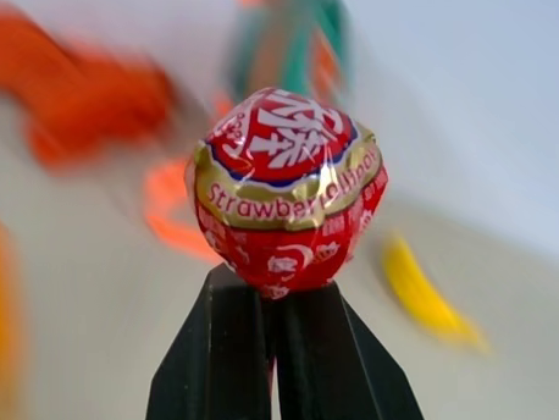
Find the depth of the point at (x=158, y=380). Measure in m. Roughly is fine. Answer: about 0.06 meters
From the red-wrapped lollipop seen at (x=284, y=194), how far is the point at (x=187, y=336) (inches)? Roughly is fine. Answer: about 1 inch
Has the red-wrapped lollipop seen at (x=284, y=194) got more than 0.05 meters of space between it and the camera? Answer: yes
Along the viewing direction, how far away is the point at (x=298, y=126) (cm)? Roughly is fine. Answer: about 7 centimeters
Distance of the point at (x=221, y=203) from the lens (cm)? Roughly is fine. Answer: about 7 centimeters
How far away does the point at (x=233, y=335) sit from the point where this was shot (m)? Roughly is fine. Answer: about 0.07 meters
